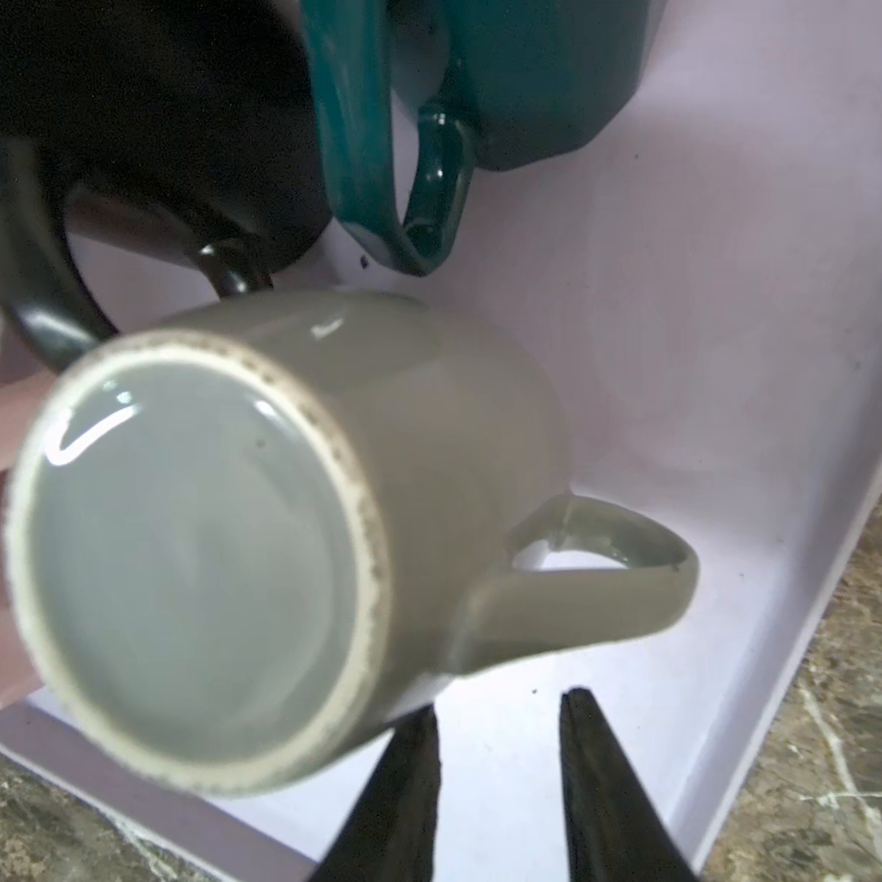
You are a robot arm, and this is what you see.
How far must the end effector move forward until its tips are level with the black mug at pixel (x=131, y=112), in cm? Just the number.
4.4
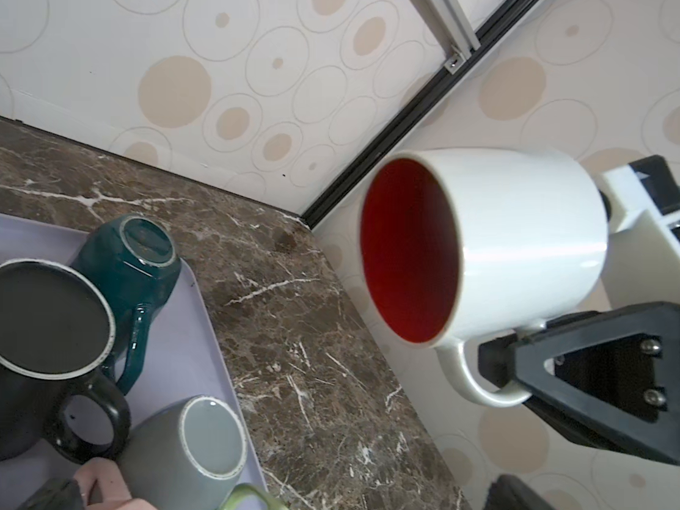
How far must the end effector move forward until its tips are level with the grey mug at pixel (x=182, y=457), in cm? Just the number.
10.8
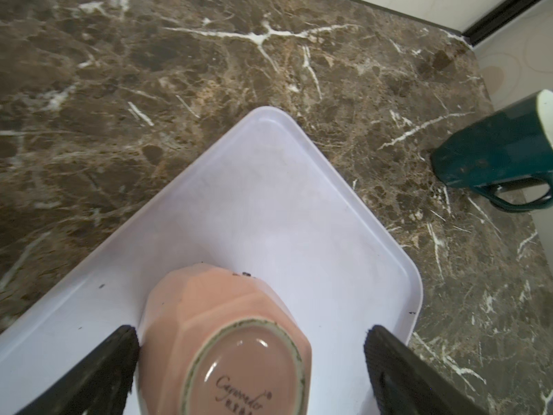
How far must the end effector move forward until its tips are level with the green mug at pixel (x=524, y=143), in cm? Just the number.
18.1
